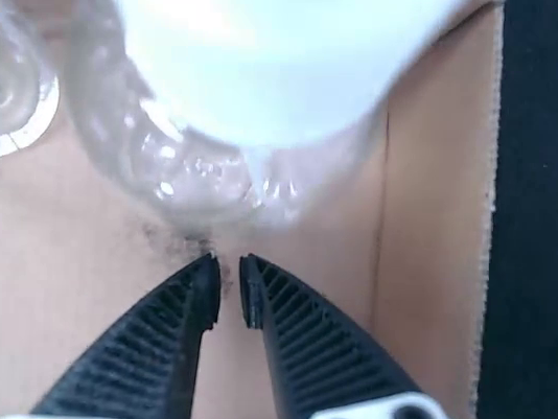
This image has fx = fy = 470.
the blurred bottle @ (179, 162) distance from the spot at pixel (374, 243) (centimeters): 6
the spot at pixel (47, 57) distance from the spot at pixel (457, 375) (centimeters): 13
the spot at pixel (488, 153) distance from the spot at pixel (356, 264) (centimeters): 6
